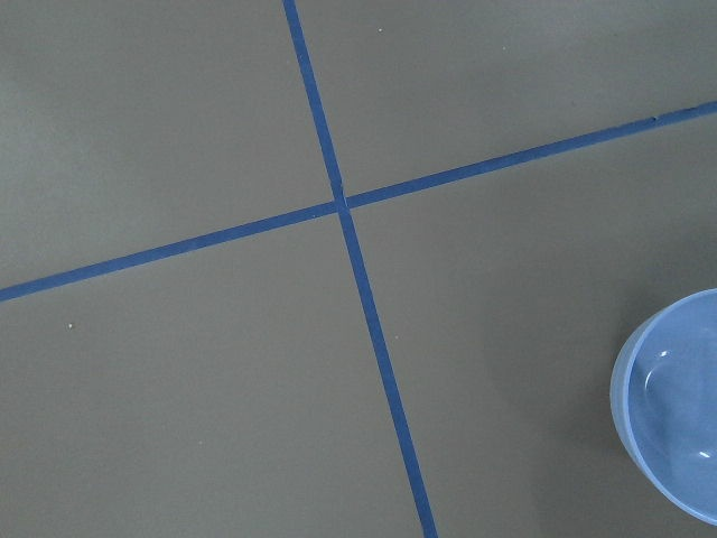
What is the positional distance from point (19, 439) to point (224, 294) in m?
0.194

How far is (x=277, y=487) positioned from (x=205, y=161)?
264 millimetres

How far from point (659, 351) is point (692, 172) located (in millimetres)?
150

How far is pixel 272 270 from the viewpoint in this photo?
16.42 inches

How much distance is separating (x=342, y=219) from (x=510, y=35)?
21.2cm

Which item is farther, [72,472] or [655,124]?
[655,124]

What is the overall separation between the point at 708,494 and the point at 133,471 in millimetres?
423

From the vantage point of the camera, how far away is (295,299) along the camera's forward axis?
414 mm

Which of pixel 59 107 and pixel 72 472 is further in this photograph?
pixel 59 107

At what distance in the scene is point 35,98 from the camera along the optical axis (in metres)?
0.438

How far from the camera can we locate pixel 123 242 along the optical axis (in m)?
0.422

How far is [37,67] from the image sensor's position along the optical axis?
442 millimetres

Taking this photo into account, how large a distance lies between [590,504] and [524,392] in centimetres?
9.5

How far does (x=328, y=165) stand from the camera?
427mm

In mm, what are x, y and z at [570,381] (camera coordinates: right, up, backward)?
(164, -85, -402)

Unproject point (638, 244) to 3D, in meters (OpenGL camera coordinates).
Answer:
(0.223, 0.021, -0.415)

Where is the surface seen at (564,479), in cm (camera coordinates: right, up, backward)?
(15.6, -15.8, -39.4)

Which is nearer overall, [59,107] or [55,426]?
[55,426]

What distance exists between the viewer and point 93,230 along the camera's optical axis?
0.423 m

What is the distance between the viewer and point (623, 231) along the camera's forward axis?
1.366ft

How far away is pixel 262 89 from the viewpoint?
0.436m
